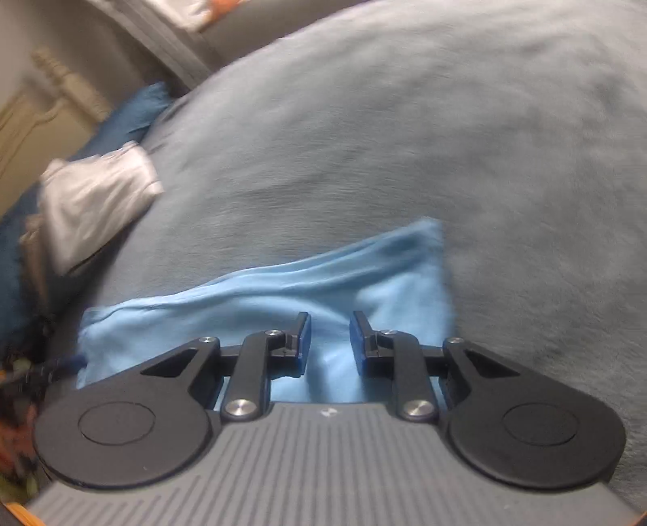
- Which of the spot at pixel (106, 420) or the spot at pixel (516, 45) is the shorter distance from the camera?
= spot at pixel (106, 420)
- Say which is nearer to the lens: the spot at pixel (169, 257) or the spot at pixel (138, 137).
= spot at pixel (169, 257)
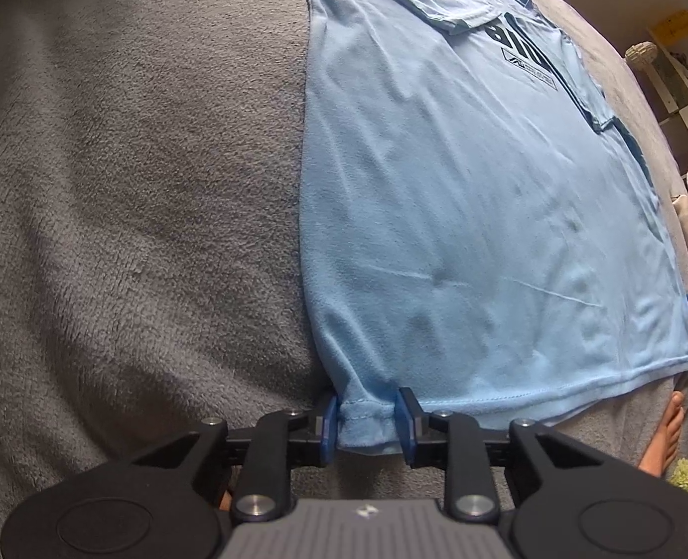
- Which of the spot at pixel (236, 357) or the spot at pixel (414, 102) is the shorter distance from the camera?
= spot at pixel (236, 357)
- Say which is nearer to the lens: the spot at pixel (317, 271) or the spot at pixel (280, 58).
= spot at pixel (317, 271)
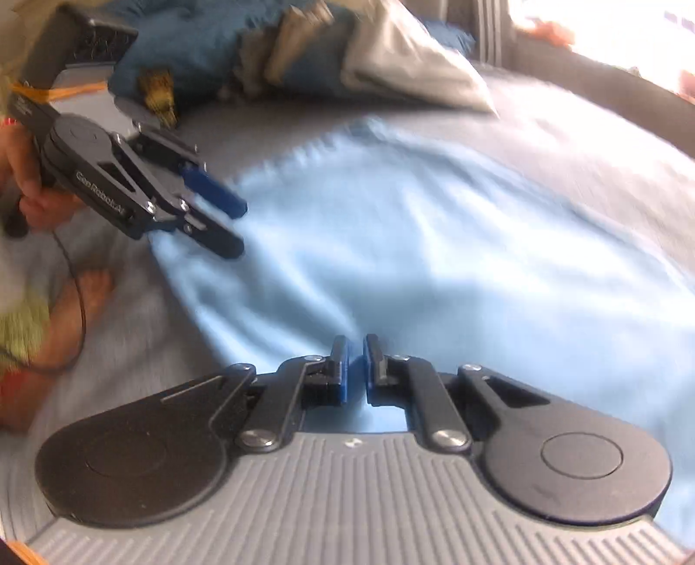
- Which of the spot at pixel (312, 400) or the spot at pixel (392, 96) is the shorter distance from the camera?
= spot at pixel (312, 400)
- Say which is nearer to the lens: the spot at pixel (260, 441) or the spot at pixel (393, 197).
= spot at pixel (260, 441)
